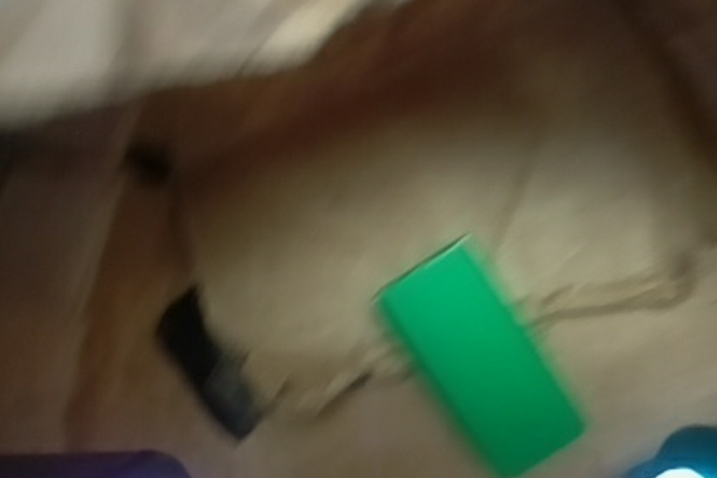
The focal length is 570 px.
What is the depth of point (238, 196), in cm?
18.3
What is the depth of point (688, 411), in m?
0.160
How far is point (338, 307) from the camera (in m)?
0.174
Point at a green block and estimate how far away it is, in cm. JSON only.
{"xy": [447, 310], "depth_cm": 15.1}
